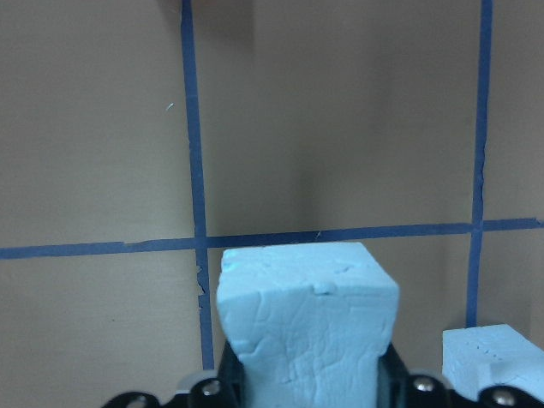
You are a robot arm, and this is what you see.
camera range to the spot at pixel (403,203) (millimetres) = 340
camera range to the spot at pixel (212,272) (millimetres) = 339
camera range to the spot at pixel (475,197) (millimetres) = 342
camera range to the spot at pixel (149,105) (millimetres) = 315
camera range to the spot at pixel (230,312) (millimetres) = 137
camera range to the spot at pixel (102,362) (millimetres) = 346
the spot at pixel (6,318) range from camera (millimetres) = 336
